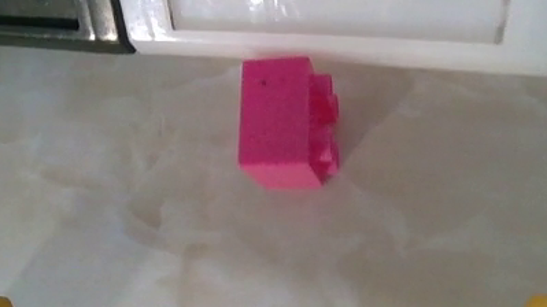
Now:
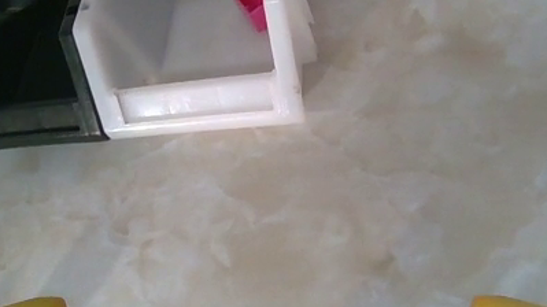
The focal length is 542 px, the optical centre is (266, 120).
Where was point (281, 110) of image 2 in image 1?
[516, 44]
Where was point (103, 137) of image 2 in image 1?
[124, 48]
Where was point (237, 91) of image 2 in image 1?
out of view
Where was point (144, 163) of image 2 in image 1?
[191, 99]
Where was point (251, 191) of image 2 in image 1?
[400, 182]
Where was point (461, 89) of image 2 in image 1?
out of view
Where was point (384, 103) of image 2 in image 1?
out of view
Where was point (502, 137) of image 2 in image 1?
out of view
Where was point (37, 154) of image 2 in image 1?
out of view
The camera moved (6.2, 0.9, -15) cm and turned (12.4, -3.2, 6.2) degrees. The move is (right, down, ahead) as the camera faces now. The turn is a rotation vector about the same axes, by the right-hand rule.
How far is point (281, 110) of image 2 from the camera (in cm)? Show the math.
Same point in image 1: (516, 44)
Lens distortion: small
Without the rotation = (516, 44) rotated by (-12.4, 3.2, -6.2) degrees = (547, 133)
Shift in x = 547 - 281 = 266 px
Pixels from centre = 547 - 266 = 281 px
Depth = (focal length × move right - pixels from centre × move ahead) / shift = (542 × 6.2 - 281 × (-15)) / 266 = (3360.4 - (-4215)) / 266 = 7575.4 / 266 = 28.5 cm
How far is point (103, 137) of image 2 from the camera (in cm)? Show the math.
Same point in image 1: (124, 48)
Lens distortion: small
Without the rotation = (124, 48) rotated by (-12.4, 3.2, -6.2) degrees = (156, 180)
Shift in x = 156 - 103 = 53 px
Pixels from centre = 156 - 266 = -110 px
Depth = (focal length × move right - pixels from centre × move ahead) / shift = (542 × 6.2 - (-110) × (-15)) / 53 = (3360.4 - 1650) / 53 = 1710.4 / 53 = 32.3 cm
